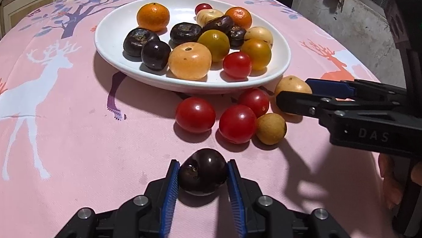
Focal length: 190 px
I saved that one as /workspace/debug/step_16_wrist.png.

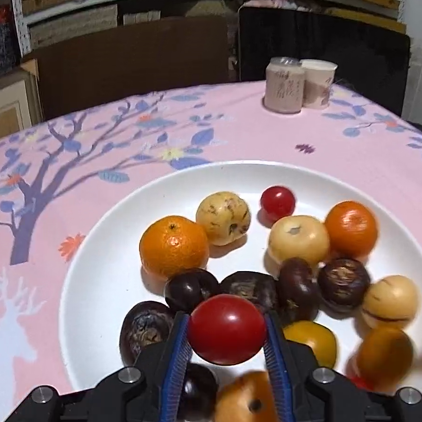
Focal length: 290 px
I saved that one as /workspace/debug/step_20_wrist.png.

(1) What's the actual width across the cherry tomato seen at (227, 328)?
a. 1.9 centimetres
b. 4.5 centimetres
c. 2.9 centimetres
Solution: c
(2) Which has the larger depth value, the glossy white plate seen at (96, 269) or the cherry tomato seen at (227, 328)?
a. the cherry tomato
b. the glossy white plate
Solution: b
